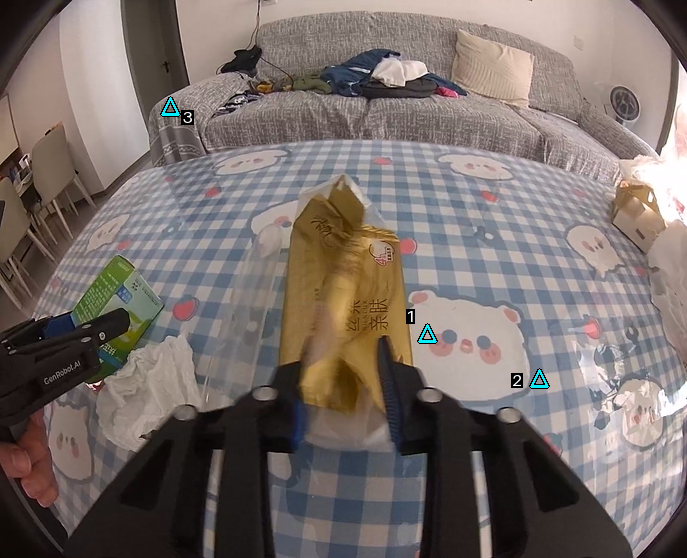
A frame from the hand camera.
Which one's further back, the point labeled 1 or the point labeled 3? The point labeled 3.
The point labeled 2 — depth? 13.7 cm.
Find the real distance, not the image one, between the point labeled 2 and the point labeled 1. 9.0 cm.
